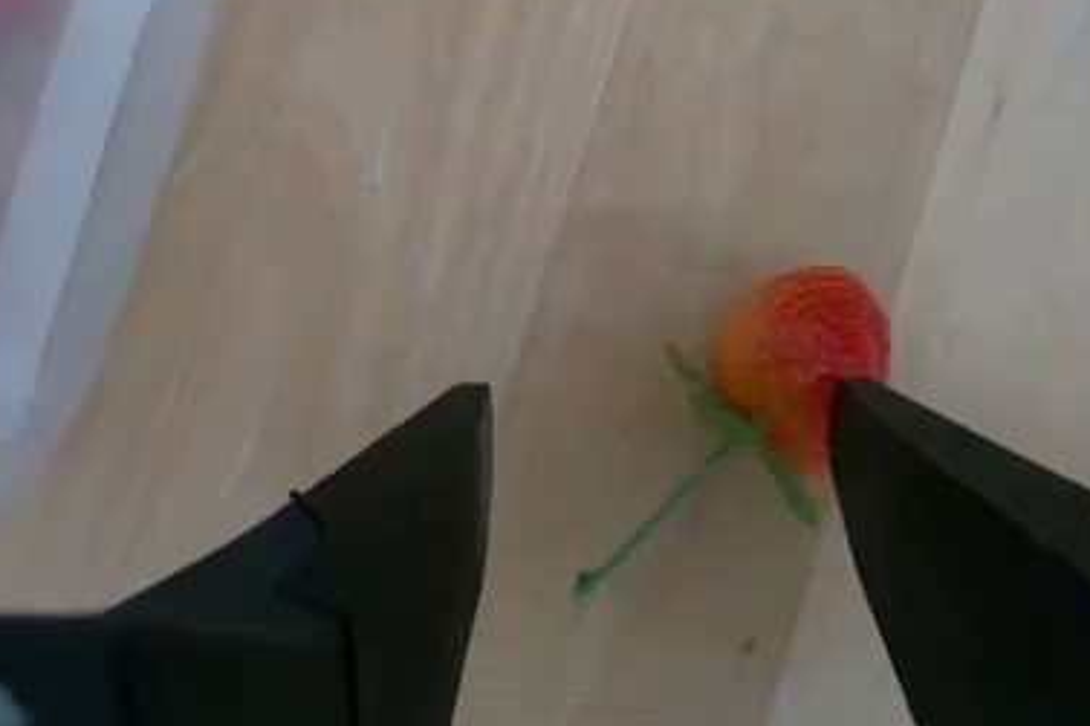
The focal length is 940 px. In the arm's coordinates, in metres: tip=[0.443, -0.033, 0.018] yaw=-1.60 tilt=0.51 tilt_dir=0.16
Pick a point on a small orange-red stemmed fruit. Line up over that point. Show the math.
Small orange-red stemmed fruit: at (796, 348)
Going straight down, the gripper lands at: (662, 413)
Error right in the image ≈ 0.018 m
Error up in the image ≈ 0.009 m
Image right, in the arm's axes = (cos(yaw), sin(yaw)) = (cos(-1.60), sin(-1.60)) = (-0.029, -1.000)
Image up, in the arm's axes = (-sin(yaw), cos(yaw)) = (1.000, -0.029)
Move = error right × image right + error up × image up = 0.018 × (-0.029, -1.000) + 0.009 × (1.000, -0.029) = (0.008, -0.018) m
New position = tip + move = (0.443, -0.033) + (0.008, -0.018) = (0.451, -0.051) m
Distance to move = √(0.008² + (-0.018)²) = 0.01970 m
Already lined up (within 0.02 m)? 0.01970 < 0.02, so yes
